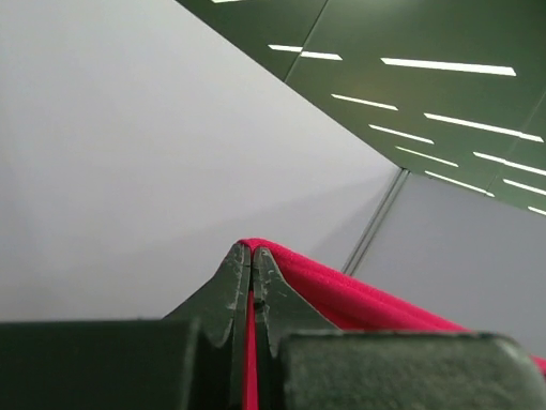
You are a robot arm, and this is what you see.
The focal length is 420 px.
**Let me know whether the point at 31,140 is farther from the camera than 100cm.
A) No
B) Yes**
A)

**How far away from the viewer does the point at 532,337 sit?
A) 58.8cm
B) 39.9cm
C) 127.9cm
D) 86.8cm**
D)

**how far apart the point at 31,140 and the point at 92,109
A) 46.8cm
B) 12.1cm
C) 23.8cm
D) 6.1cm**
B)

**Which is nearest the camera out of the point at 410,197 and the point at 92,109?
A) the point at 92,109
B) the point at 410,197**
A)

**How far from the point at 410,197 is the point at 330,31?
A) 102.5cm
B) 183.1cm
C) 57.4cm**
C)

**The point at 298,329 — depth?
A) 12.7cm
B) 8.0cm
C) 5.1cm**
B)

